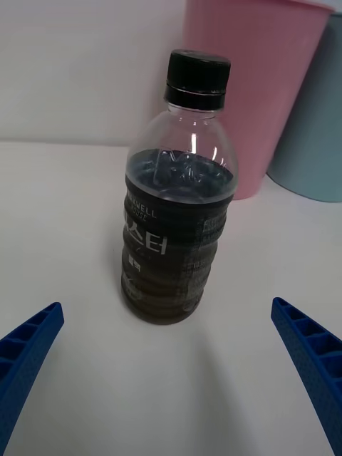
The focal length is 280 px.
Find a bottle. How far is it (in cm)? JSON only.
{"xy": [181, 182], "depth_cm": 14.8}
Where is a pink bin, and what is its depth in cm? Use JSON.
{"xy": [268, 54], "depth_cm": 27.5}
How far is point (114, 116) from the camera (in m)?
0.448
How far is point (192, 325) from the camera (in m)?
0.221
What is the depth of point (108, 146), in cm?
47.1
